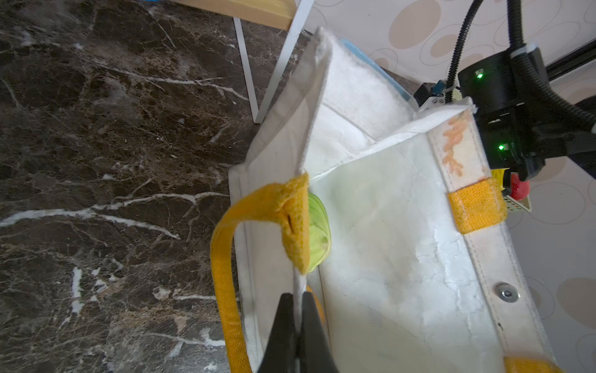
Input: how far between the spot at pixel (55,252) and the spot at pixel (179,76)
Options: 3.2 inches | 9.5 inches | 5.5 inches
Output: 9.5 inches
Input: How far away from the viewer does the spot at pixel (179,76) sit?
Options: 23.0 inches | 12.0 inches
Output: 12.0 inches
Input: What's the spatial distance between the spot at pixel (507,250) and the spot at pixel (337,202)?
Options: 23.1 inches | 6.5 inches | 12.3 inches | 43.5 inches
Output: 6.5 inches
